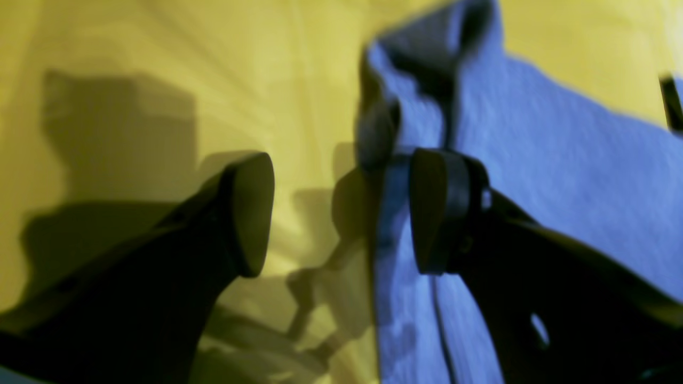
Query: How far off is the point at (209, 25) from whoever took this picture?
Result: 11.8cm
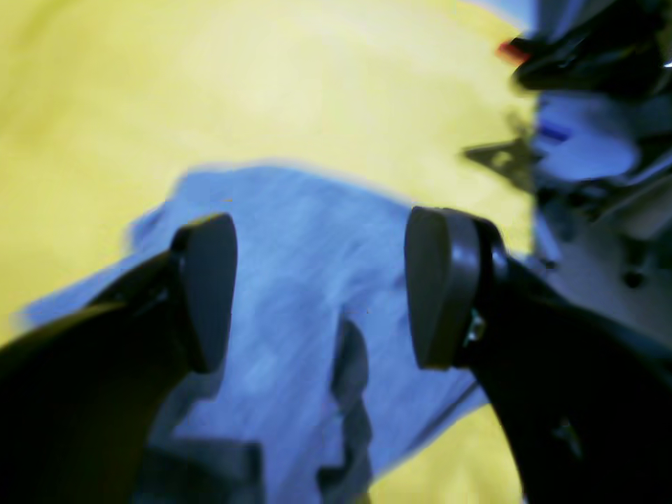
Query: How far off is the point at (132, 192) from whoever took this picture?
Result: 23.9cm
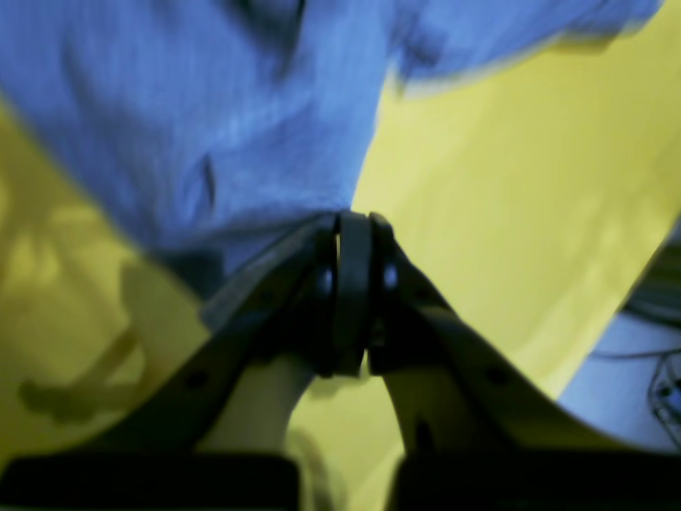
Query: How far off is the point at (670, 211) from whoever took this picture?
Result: 31.9cm
